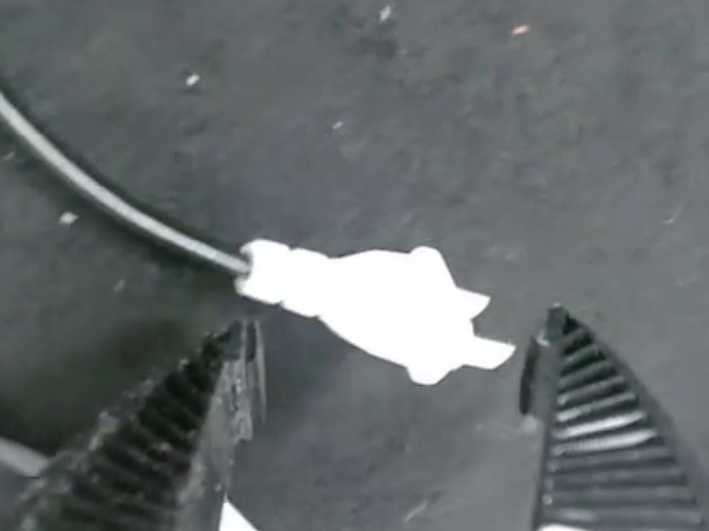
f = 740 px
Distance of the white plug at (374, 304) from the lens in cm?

15.1 cm

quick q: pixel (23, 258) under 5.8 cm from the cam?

No

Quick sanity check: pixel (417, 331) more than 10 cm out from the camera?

Yes

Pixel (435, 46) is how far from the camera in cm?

12.8 cm

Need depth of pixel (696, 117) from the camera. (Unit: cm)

17.1 cm

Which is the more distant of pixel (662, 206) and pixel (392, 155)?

Pixel (662, 206)

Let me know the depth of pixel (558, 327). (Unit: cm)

12.2 cm

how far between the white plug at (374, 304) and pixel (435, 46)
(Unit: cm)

5.2 cm

